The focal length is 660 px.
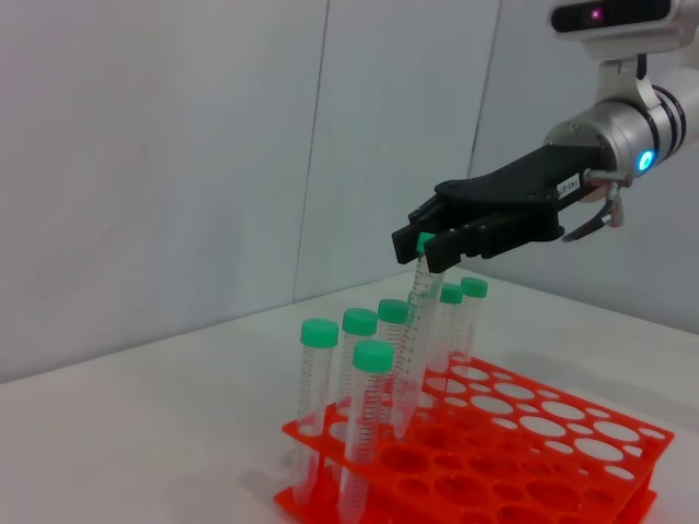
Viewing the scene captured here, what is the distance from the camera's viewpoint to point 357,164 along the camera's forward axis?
0.76 meters

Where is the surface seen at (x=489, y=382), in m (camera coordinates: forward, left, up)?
(0.488, -0.108, -0.086)

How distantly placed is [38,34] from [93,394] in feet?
0.83

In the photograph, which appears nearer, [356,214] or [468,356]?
[468,356]

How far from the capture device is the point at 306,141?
68.1cm

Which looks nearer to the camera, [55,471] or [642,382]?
[55,471]

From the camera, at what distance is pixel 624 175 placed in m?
0.43

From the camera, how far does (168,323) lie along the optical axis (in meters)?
0.61

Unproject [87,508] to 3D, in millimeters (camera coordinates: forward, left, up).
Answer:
(373, 141, -135)

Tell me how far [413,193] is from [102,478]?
0.58m

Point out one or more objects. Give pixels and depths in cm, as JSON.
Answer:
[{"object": "test tube", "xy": [415, 317], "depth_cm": 39.2}]

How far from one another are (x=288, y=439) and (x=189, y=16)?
33.3 cm

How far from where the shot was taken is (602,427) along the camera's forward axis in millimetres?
559

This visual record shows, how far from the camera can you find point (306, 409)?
38.0 centimetres

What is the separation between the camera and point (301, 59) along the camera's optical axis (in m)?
0.64

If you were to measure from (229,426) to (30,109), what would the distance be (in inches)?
10.07

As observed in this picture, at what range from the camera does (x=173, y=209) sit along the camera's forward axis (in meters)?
0.57

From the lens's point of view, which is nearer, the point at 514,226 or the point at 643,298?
the point at 514,226
